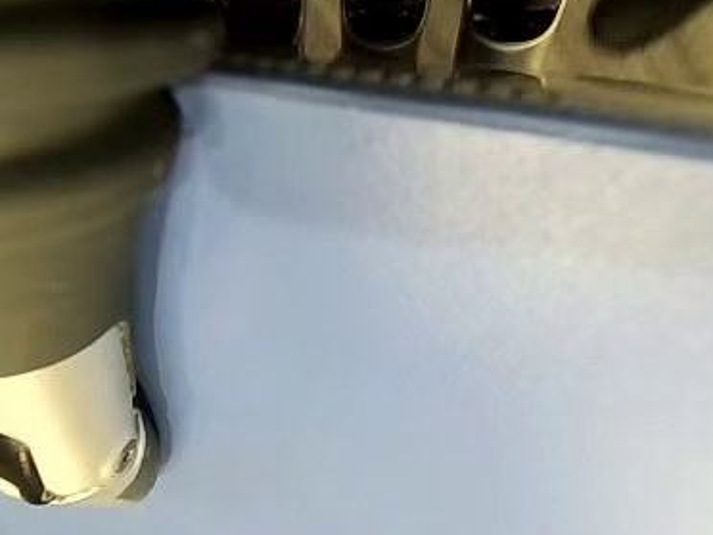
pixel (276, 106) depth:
7 centimeters
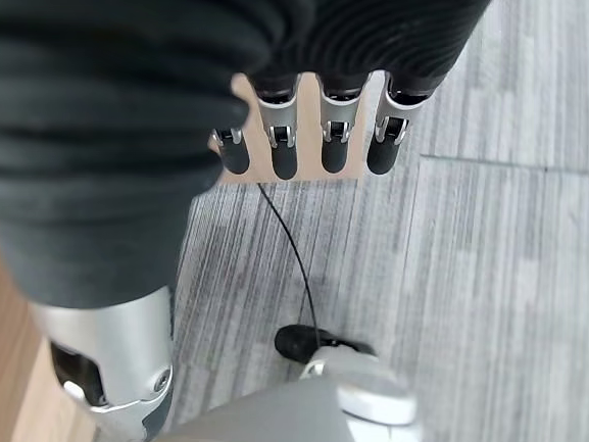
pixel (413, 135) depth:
66 centimeters
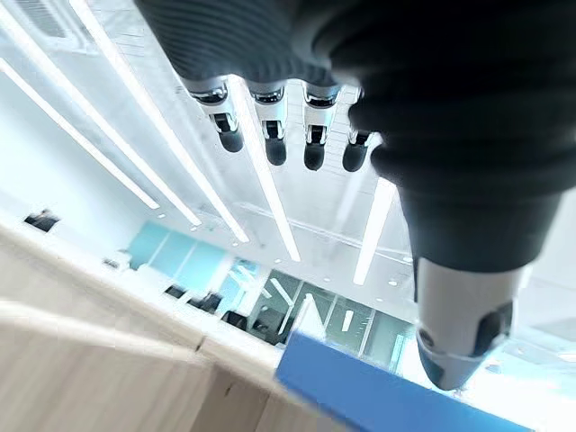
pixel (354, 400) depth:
19 centimeters
